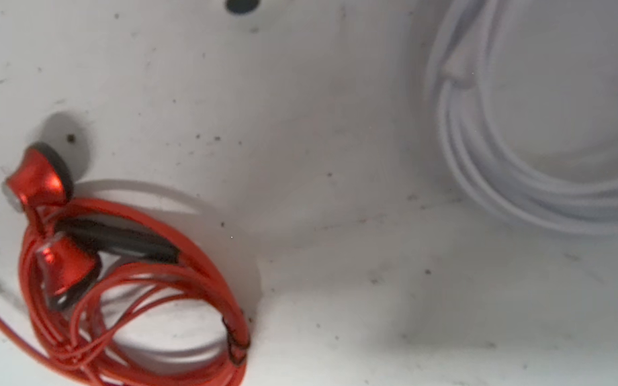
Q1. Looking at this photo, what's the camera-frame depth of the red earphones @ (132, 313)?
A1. Estimated at 112 millimetres.

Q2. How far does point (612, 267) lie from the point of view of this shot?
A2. About 113 millimetres.

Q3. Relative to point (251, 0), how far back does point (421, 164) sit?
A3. by 24 millimetres

